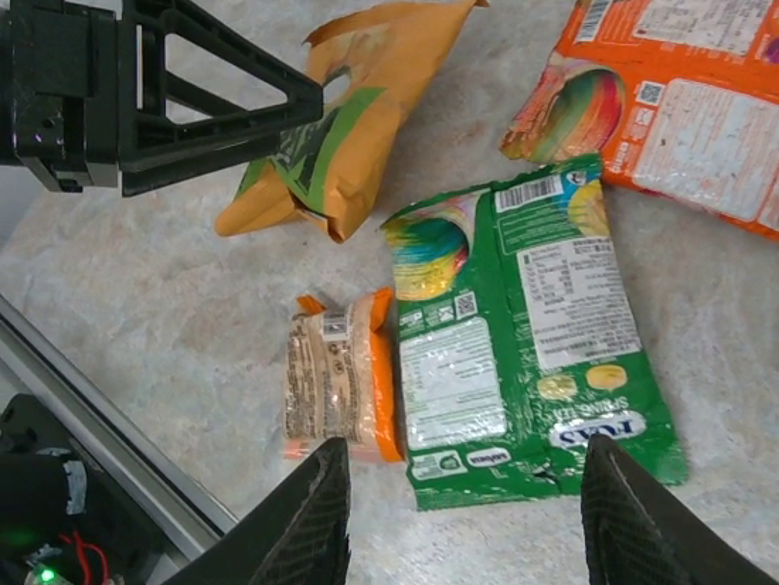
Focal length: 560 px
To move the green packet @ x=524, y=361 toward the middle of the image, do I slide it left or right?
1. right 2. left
2. left
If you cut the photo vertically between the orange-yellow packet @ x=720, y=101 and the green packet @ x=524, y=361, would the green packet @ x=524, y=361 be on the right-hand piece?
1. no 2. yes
1. no
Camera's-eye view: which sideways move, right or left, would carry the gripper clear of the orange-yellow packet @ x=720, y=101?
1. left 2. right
1. left
